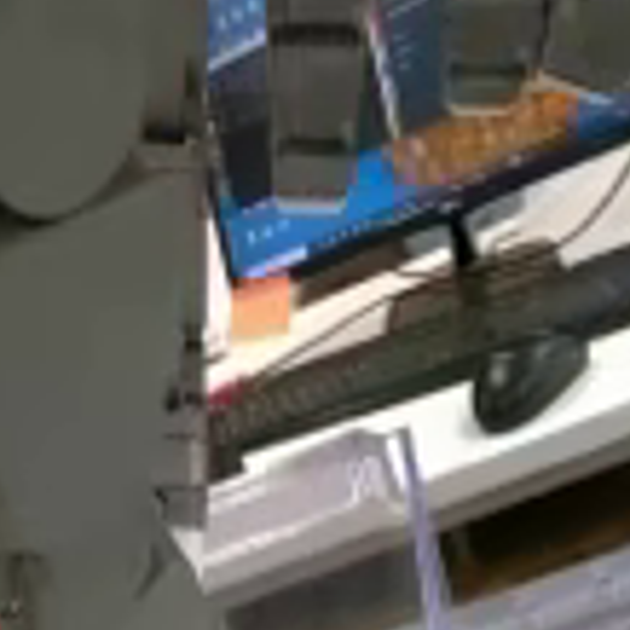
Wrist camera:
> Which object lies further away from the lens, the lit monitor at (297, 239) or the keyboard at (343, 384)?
the lit monitor
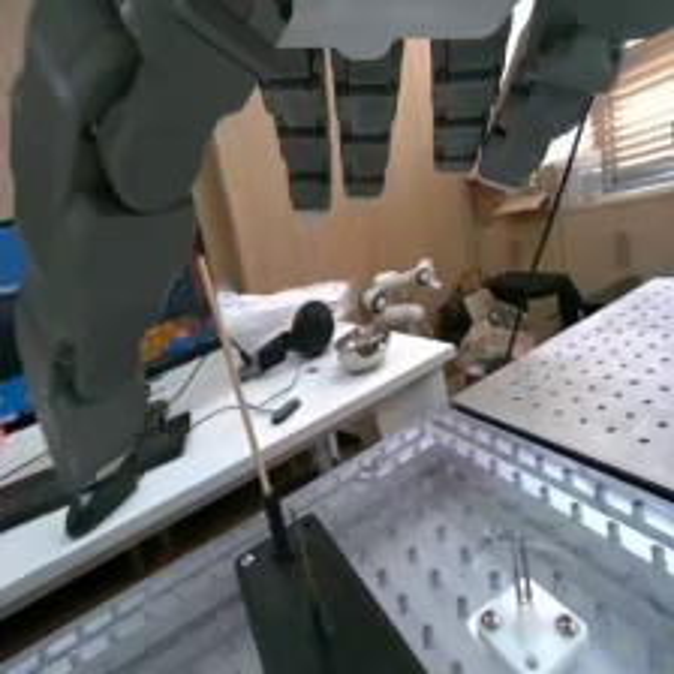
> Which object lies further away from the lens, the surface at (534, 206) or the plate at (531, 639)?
the surface at (534, 206)
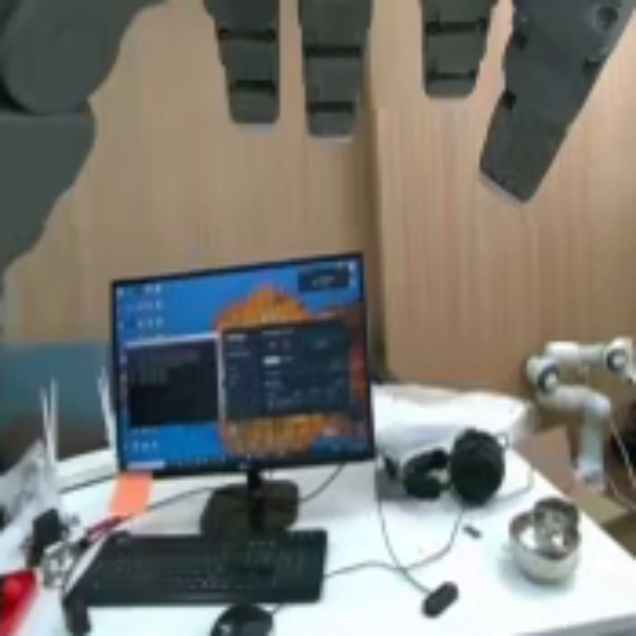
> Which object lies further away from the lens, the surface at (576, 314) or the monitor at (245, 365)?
the surface at (576, 314)
